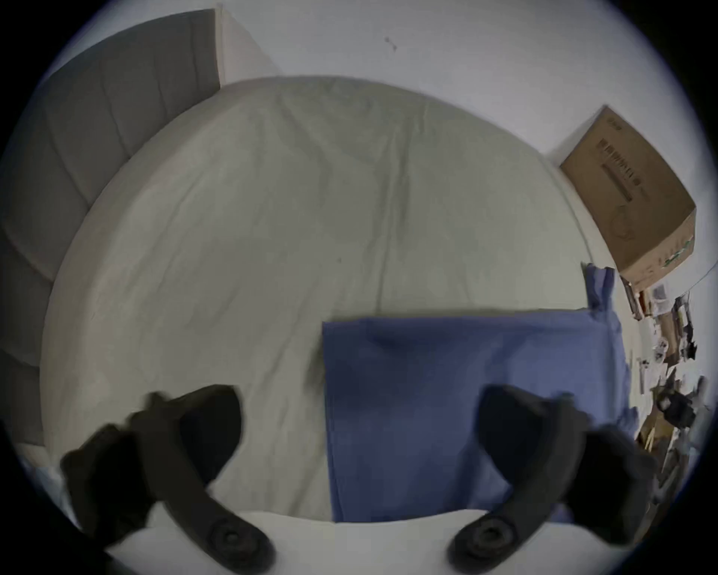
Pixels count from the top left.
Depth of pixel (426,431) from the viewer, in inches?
5.3 in from the camera.
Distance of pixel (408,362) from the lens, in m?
Its depth is about 0.159 m.
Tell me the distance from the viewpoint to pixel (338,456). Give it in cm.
Roughly 12.8 cm from the viewpoint.
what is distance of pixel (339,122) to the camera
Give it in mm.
Its depth is about 332 mm.
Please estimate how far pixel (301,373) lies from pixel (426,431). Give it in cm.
Just about 10.9 cm.
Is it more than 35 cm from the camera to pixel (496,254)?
no
